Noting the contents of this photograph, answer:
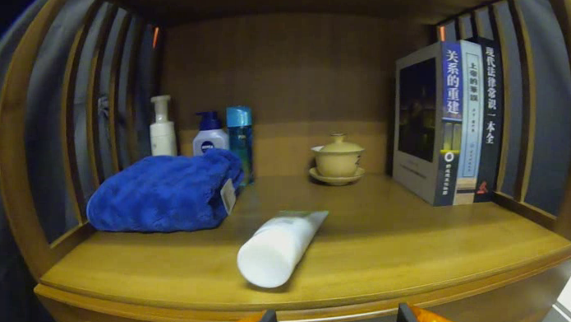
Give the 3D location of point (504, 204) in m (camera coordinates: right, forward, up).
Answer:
(0.298, 0.277, -0.056)

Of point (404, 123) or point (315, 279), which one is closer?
point (315, 279)

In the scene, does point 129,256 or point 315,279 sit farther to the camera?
point 129,256

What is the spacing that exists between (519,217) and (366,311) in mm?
266

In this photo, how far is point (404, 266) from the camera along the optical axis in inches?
7.00

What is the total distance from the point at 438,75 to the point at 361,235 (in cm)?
25.2

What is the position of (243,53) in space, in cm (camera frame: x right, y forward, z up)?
(-8.9, 48.4, 24.0)

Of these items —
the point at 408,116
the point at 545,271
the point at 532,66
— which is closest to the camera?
the point at 545,271

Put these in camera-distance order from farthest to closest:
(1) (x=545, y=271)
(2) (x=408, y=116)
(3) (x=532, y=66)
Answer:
(2) (x=408, y=116) → (3) (x=532, y=66) → (1) (x=545, y=271)

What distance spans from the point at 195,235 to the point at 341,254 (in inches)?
5.94

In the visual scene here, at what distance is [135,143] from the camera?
0.409 meters

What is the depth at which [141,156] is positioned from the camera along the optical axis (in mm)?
427

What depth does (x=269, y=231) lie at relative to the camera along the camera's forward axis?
185 millimetres

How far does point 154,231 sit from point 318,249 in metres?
0.184

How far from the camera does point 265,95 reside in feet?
1.631

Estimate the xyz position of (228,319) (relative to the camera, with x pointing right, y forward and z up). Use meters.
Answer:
(-0.043, 0.144, -0.114)

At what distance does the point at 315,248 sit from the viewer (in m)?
0.223

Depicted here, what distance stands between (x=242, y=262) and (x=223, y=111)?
39.3 cm

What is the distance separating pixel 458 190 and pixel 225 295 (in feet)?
1.023

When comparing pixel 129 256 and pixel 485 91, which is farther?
pixel 485 91

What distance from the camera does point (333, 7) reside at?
0.445 m

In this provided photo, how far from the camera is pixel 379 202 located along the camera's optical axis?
0.336m

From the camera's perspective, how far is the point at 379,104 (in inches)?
19.57
